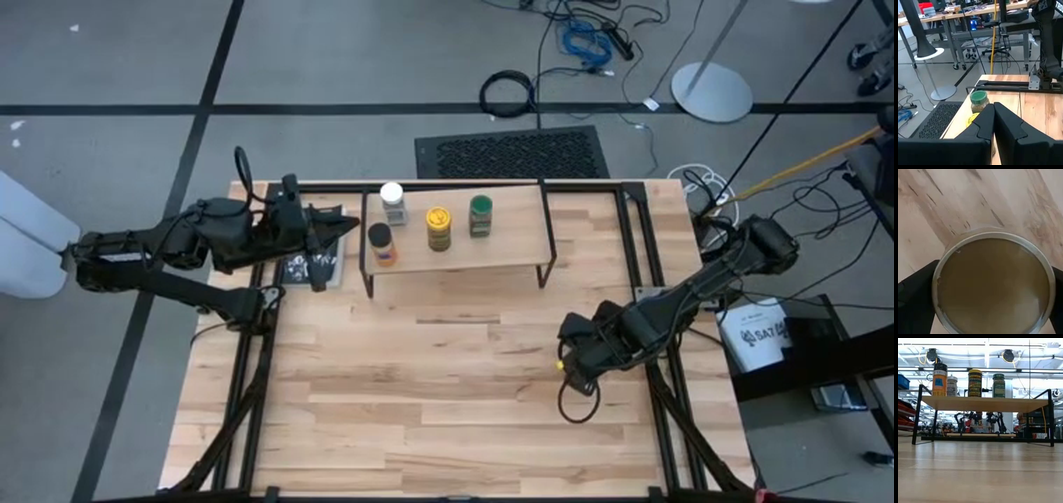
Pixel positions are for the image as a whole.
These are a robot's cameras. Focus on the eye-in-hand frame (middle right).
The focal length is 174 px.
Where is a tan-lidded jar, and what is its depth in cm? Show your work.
Pixel: (994, 283)
Endpoints: (932, 280), (1055, 280)
Span in pixels = 1055 − 932 = 123 px
Actual span ≈ 5.9 cm
Distance from the camera = focal length × actual span ÷ span in pixels = 174 × 5.9 ÷ 123 = 8.3 cm
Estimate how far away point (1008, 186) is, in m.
0.192
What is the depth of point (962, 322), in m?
0.086
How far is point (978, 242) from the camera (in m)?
0.084
